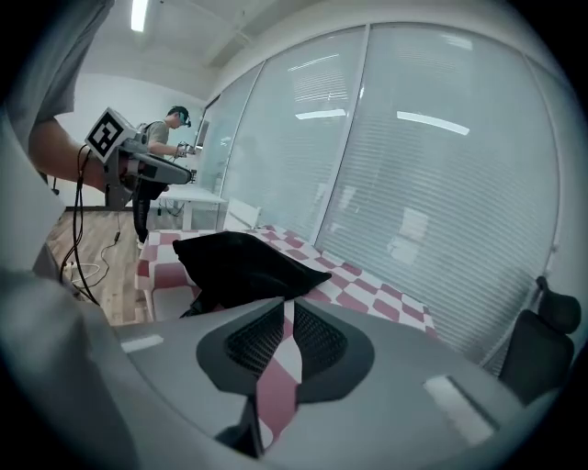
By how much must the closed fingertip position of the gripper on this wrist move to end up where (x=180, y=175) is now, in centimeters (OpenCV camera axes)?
(-18.5, -14.8, 8.5)

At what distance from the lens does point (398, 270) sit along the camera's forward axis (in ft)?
1.497

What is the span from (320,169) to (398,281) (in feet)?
1.999

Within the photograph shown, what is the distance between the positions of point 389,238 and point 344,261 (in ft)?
0.669

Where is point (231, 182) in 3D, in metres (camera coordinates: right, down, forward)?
(-0.563, -0.450, 1.173)

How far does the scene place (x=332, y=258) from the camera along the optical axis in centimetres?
56.7

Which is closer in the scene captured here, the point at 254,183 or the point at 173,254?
the point at 173,254

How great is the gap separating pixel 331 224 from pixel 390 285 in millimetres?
364

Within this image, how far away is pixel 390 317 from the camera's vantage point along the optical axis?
28.4 cm

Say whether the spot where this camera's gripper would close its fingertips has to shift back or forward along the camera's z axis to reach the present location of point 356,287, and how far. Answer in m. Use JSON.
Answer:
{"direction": "forward", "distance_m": 0.293}

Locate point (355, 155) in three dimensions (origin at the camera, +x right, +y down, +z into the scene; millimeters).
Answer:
(276, -337, 543)

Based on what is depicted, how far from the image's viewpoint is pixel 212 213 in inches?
56.54

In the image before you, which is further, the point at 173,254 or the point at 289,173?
the point at 289,173

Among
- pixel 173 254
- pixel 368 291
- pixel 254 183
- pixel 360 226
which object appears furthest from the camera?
pixel 254 183

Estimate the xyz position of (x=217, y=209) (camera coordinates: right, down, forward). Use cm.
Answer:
(-78.6, -22.6, 134.0)

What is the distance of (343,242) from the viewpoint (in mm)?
599

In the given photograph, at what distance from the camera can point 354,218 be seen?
565 millimetres

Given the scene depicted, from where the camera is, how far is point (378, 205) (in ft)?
1.650

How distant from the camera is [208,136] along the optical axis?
1673 mm

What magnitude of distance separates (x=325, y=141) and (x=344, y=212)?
37.4 cm

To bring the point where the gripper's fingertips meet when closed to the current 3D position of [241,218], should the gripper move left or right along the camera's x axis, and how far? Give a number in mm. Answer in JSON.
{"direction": "left", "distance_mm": 321}

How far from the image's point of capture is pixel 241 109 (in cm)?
110.2

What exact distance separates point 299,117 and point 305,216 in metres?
0.604

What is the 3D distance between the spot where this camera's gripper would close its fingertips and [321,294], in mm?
259

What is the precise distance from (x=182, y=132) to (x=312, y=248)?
3.428 metres

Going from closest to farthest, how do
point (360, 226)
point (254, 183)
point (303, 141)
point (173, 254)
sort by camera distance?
point (173, 254) < point (360, 226) < point (303, 141) < point (254, 183)

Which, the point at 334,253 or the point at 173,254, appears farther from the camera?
the point at 334,253
